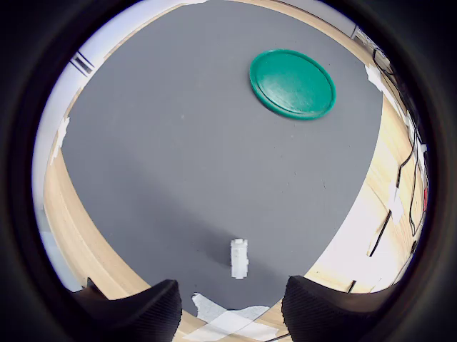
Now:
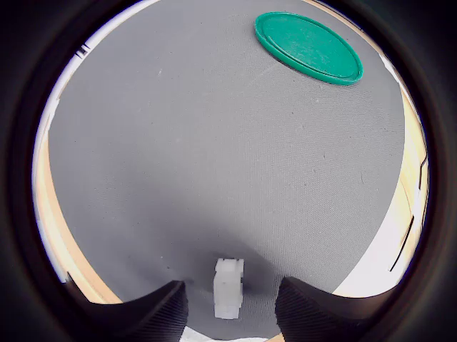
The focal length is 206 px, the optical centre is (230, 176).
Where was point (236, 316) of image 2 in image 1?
[245, 276]
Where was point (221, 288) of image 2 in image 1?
[235, 255]
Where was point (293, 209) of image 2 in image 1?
[275, 208]
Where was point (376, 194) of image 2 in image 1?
[338, 196]
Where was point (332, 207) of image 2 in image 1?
[301, 206]
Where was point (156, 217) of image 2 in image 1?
[190, 217]
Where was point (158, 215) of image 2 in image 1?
[192, 215]
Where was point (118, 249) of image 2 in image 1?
[158, 243]
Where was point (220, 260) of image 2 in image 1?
[232, 241]
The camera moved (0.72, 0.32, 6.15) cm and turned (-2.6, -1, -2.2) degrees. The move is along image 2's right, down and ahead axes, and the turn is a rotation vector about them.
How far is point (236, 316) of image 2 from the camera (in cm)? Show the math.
Same point in image 1: (245, 276)
Lens distortion: too large to triangulate
Estimated depth ~ 6.1 cm
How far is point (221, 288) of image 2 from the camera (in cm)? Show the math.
Same point in image 1: (235, 255)
Lens distortion: too large to triangulate
Estimated depth ~ 6.5 cm
